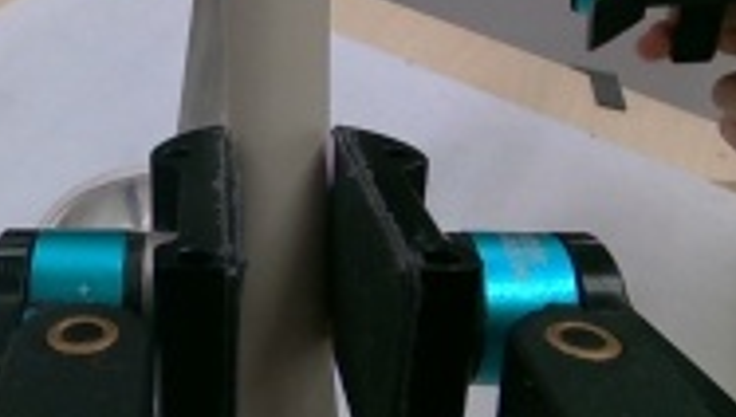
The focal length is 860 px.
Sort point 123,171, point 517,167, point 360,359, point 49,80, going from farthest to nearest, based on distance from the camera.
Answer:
point 517,167 → point 49,80 → point 123,171 → point 360,359

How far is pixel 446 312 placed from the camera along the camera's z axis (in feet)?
0.257

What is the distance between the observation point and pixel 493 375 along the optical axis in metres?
0.082

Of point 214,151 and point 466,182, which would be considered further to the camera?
point 466,182

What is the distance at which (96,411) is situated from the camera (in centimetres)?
5.8

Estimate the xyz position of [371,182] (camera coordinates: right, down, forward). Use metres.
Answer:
(0.000, -0.003, 0.093)

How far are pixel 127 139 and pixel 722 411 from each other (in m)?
0.439

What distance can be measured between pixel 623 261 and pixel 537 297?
1.458ft

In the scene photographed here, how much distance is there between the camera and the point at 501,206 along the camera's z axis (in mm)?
517

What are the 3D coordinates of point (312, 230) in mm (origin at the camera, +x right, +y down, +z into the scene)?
(-7, 3, 104)

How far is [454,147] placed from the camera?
0.547 meters

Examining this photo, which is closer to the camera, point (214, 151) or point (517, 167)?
point (214, 151)

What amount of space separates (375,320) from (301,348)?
0.071ft

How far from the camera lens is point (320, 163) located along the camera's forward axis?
104 mm

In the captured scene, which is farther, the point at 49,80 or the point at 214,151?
the point at 49,80

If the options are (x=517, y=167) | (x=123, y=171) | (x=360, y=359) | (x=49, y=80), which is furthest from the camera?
(x=517, y=167)

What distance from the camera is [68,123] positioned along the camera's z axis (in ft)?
1.558

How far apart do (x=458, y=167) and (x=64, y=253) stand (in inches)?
18.32

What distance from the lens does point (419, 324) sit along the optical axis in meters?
0.078

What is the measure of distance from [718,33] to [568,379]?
1.186 ft

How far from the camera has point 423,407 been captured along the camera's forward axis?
3.17 inches

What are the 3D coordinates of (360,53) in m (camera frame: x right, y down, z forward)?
(-0.007, -0.109, 0.602)
